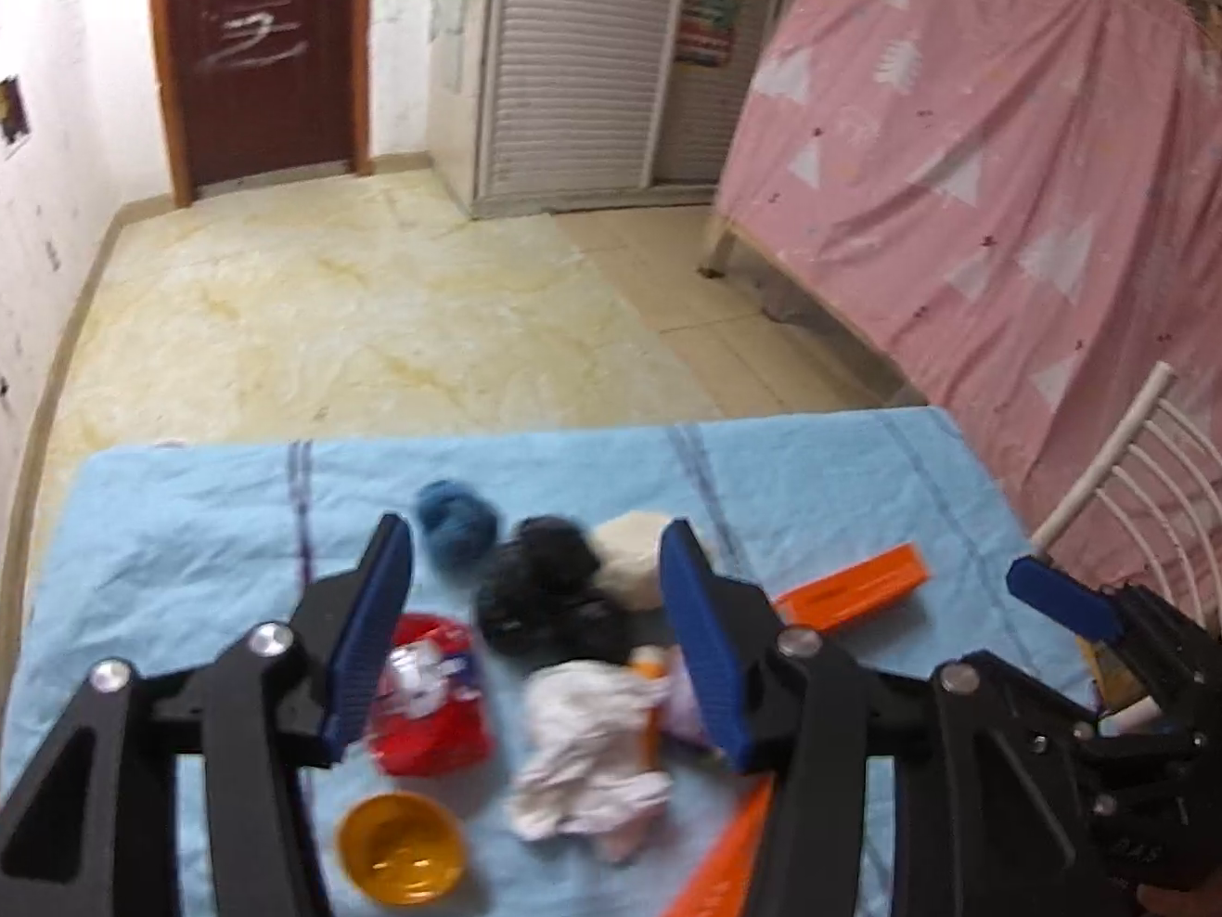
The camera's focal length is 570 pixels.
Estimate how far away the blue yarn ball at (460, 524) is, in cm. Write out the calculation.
True size ≈ 3.8 cm
Edges: (449, 481), (471, 567)
Apparent size = √((471 − 449)² + (567 − 481)²) = 89 px
Depth = focal length × true size ÷ apparent size = 570 × 3.8 ÷ 89 = 24.3 cm
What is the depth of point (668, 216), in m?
2.31
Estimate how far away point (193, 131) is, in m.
1.90
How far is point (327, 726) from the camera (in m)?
0.06
